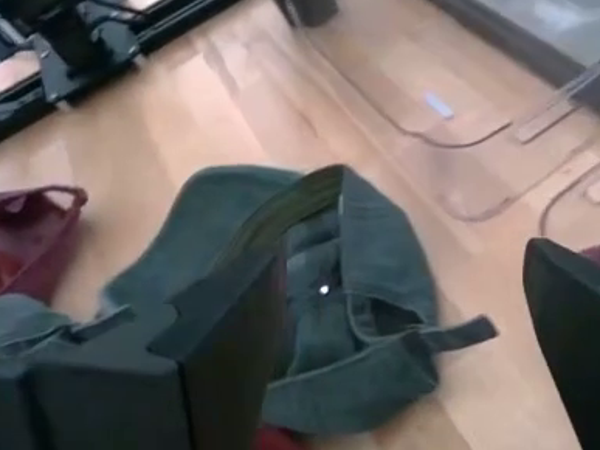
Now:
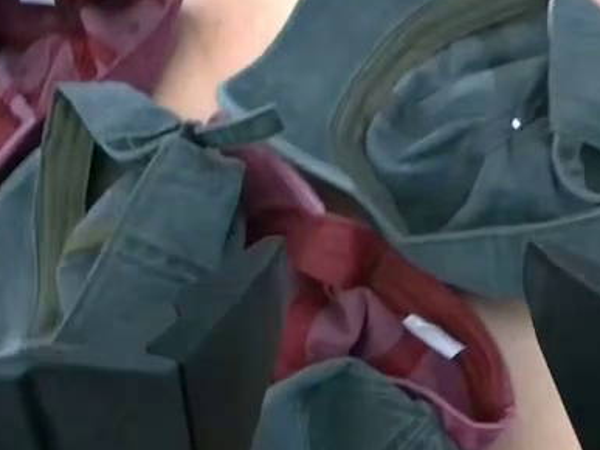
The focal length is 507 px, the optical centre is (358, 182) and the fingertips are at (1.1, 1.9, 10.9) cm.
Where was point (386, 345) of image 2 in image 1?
out of view
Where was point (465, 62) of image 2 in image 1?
[297, 243]
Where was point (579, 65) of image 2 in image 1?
[363, 241]
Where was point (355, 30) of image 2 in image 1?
[212, 228]
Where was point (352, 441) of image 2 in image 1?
out of view
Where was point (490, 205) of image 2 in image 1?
[306, 357]
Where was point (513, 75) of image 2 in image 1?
[320, 253]
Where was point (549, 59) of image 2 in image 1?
[340, 240]
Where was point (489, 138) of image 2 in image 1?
[301, 305]
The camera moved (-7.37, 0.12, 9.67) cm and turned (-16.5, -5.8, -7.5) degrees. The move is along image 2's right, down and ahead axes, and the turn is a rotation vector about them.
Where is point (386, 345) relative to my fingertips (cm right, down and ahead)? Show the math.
Match in image 1: out of view, so can't triangulate
Depth by eye ≈ 25.0 cm
Right of the camera = (x - centre x) · depth / focal length = (386 - 358) · 25.0 / 507 = 1.4 cm
Down from the camera = (y - centre y) · depth / focal length = (345 - 182) · 25.0 / 507 = 8.0 cm
Offset = (right, down, depth) - fingertips = (1.4, 8.0, 25.0) - (1.1, 1.9, 10.9) = (0.3, 6.1, 14.1) cm
Would closing now pinch that exact spot? no
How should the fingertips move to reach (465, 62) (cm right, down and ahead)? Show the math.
Match in image 1: (297, 243)
Lens distortion: small
Without the rotation = (297, 243) rotated by (16.5, 5.8, 7.5) degrees = (351, 91)
Disparity in x = 351 - 465 = -114 px
Pixels from centre = 351 - 358 = -7 px
Depth = (focal length · move right - pixels from centre · move ahead) / disparity = (507 · (-7.37) - (-7) · 9.67) / (-114) = (-3736.59 - (-67.69)) / (-114) = -3668.9 / (-114) = 32.2 cm
Right of the camera = (x - centre x) · depth / focal length = (465 - 358) · 32.2 / 507 = 6.8 cm
Down from the camera = (y - centre y) · depth / focal length = (62 - 182) · 32.2 / 507 = -7.6 cm
Offset = (right, down, depth) - fingertips = (6.8, -7.6, 32.2) - (1.1, 1.9, 10.9) = (5.7, -9.5, 21.3) cm
Would closing now pinch that exact spot? no
